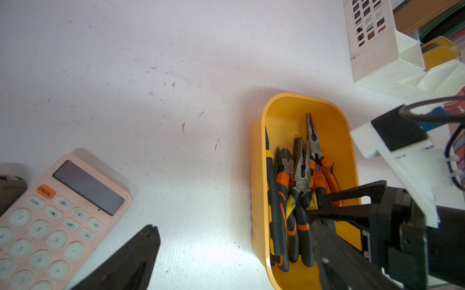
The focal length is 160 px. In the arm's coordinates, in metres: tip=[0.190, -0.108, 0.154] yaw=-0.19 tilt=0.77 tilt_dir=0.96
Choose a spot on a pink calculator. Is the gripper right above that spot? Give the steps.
Pink calculator: pixel (60, 219)
Going straight down, the gripper lands at: (195, 203)
Error right in the picture ≈ -0.140 m
Error up in the picture ≈ -0.008 m
Picture right, in the arm's axes = (cos(yaw), sin(yaw)) = (cos(-0.19), sin(-0.19)) = (0.982, -0.189)
Picture up, in the arm's axes = (-sin(yaw), cos(yaw)) = (0.189, 0.982)
Move = error right · picture right + error up · picture up = -0.140 · (0.982, -0.189) + (-0.008) · (0.189, 0.982) = (-0.139, 0.019) m
New position = tip + move = (0.190, -0.108) + (-0.139, 0.019) = (0.051, -0.089) m
Distance to move = √((-0.139)² + 0.019²) = 0.140 m
Lined up (within 0.02 m)? 0.140 ≥ 0.02, so no
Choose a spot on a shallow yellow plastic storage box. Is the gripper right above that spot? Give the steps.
Shallow yellow plastic storage box: pixel (283, 115)
Going straight down, the gripper lands at: (195, 203)
Error right in the picture ≈ 0.143 m
Error up in the picture ≈ 0.133 m
Picture right, in the arm's axes = (cos(yaw), sin(yaw)) = (cos(-0.19), sin(-0.19)) = (0.982, -0.189)
Picture up, in the arm's axes = (-sin(yaw), cos(yaw)) = (0.189, 0.982)
Move = error right · picture right + error up · picture up = 0.143 · (0.982, -0.189) + 0.133 · (0.189, 0.982) = (0.166, 0.104) m
New position = tip + move = (0.190, -0.108) + (0.166, 0.104) = (0.356, -0.004) m
Distance to move = √(0.166² + 0.104²) = 0.196 m
Lined up (within 0.02 m)? 0.196 ≥ 0.02, so no
